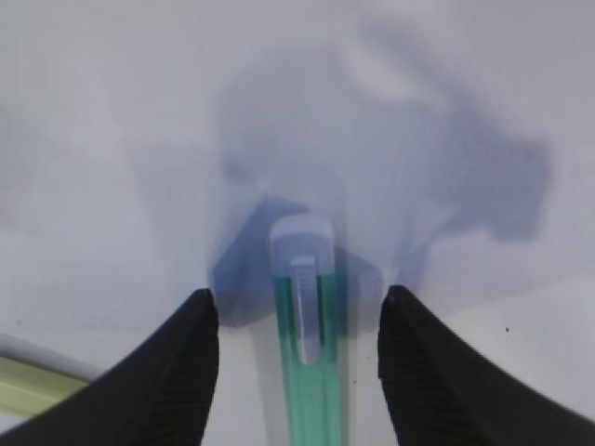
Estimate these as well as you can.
Using the gripper's own axes, the move from the fingertips to the green knife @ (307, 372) is 0.1 inches right, 0.6 inches down and 0.4 inches back.
